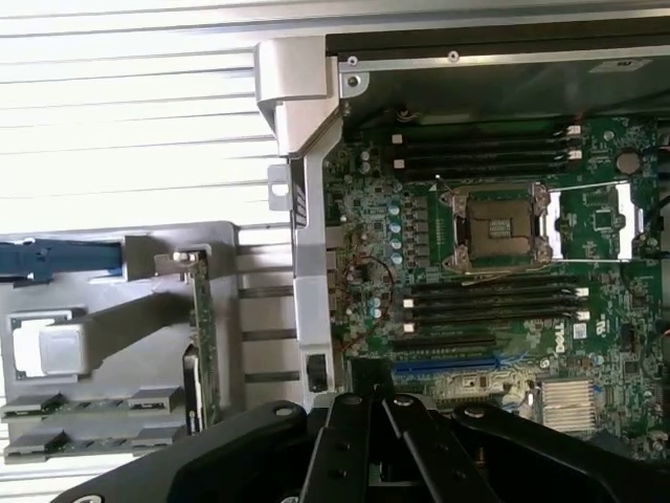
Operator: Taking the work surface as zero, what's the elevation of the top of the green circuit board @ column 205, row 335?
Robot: 7.2 cm.
